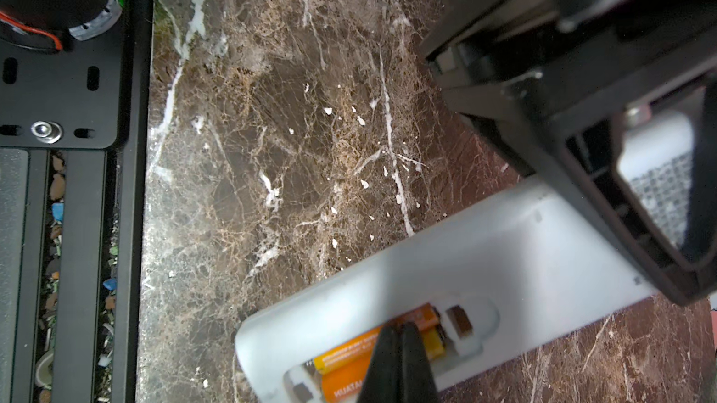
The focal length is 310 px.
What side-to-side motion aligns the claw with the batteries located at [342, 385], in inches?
left by 0.6in
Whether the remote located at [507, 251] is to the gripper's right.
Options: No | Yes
Yes
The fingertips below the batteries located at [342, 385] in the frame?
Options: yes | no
no
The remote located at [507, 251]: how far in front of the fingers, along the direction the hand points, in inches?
0.3in
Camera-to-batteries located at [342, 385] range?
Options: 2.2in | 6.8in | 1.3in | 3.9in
3.9in
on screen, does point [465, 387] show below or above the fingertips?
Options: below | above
below
